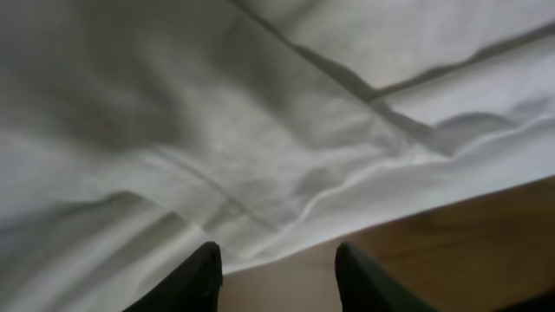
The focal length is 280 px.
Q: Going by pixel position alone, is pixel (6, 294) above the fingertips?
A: no
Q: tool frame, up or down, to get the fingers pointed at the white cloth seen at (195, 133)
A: up
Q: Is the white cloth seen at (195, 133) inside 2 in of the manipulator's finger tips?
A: no
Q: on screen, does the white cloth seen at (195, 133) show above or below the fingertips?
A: above
